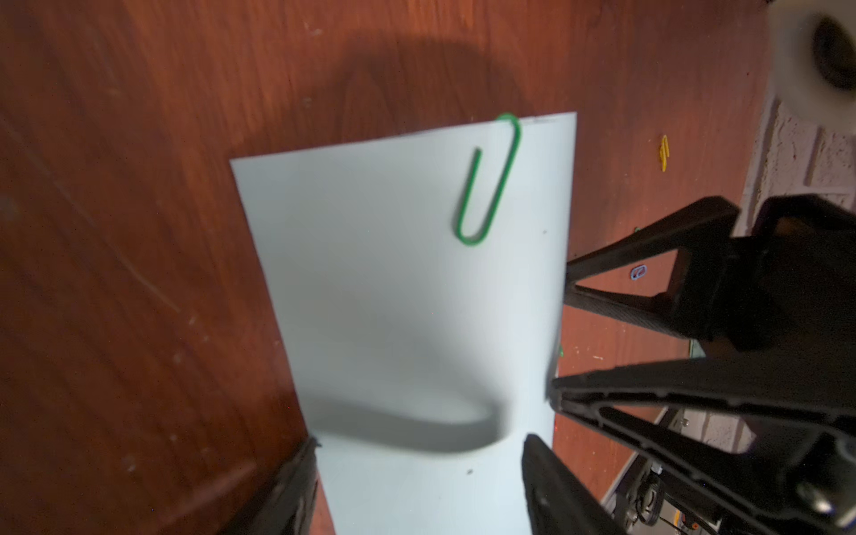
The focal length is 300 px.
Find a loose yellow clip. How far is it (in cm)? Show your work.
Pixel: (664, 152)
Edge pixels: (662, 136), (665, 170)
Size in pixels = √((665 − 662)² + (170 − 136)²) = 34 px
True size ≈ 2.5 cm
Depth = focal length × true size ÷ size in pixels = 300 × 2.5 ÷ 34 = 22.1 cm
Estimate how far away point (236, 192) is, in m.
0.071
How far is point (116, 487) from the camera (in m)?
0.068
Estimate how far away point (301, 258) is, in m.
0.082
